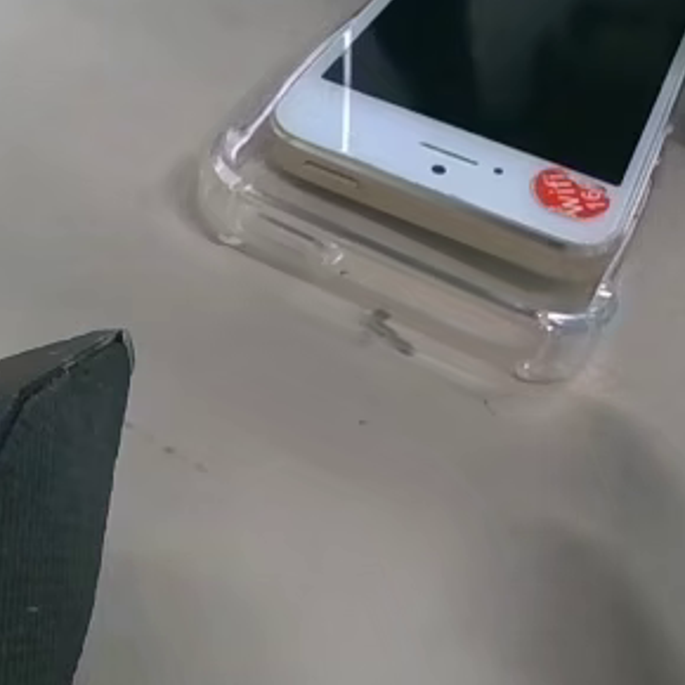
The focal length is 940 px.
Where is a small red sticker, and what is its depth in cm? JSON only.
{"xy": [560, 192], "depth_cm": 13.4}
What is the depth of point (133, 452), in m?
0.11
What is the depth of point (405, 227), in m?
0.13
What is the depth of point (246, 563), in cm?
10.0
